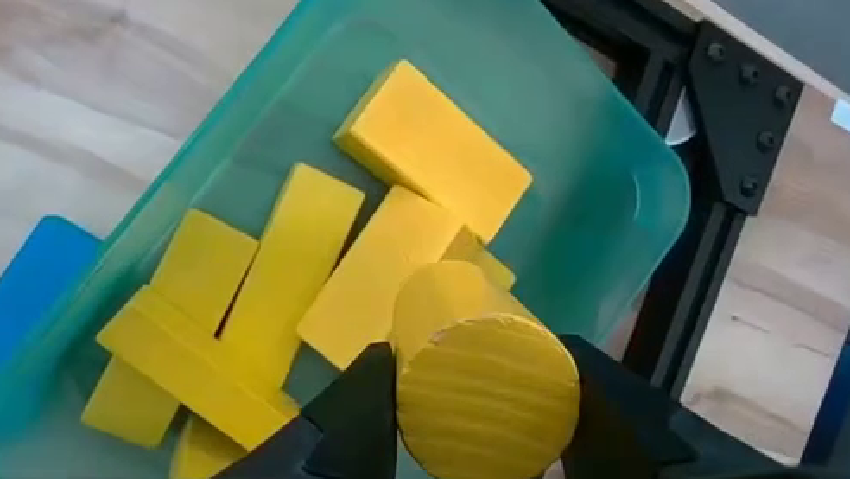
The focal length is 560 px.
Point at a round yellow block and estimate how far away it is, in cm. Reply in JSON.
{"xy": [489, 376], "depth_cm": 8.8}
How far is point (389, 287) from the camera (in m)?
0.176
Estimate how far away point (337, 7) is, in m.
0.194
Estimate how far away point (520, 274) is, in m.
0.222
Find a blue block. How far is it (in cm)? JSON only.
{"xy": [56, 258], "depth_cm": 16.6}
